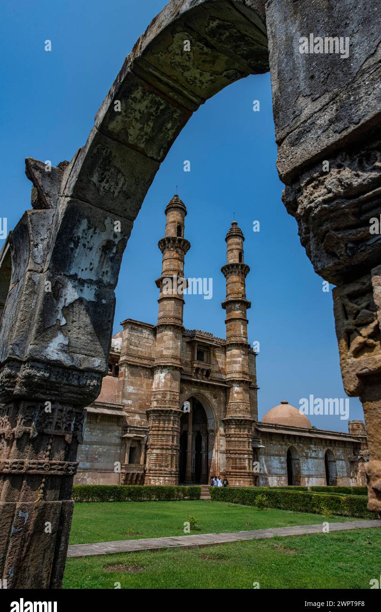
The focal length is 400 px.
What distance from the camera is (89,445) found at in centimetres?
1704

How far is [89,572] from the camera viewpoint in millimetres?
4621

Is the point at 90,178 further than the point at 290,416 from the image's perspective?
No

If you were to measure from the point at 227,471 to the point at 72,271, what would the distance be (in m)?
19.8

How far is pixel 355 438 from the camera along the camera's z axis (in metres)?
29.3

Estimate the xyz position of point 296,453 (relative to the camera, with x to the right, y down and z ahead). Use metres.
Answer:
(6.52, 9.06, 24.90)

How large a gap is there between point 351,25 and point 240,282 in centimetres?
2252

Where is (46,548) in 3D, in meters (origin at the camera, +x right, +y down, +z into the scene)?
(-1.03, 1.73, 2.87)

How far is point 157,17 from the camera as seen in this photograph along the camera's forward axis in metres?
3.11

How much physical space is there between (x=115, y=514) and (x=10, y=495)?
889 centimetres

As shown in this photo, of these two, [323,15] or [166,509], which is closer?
[323,15]

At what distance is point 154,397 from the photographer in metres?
19.2

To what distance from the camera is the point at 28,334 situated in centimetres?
323

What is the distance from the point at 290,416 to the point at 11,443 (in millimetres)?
27648

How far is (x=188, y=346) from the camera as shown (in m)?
22.8

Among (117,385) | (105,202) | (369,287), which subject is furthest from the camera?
(117,385)

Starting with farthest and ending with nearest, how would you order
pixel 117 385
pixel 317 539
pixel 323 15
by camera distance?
pixel 117 385 → pixel 317 539 → pixel 323 15

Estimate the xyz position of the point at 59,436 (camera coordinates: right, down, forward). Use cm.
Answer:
(-104, 104, 321)

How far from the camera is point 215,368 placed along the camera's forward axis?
23.4m

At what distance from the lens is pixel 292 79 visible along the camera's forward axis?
1.79 metres

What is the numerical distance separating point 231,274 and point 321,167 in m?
22.9

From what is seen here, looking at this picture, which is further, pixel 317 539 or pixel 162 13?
pixel 317 539

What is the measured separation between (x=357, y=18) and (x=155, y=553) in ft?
21.5
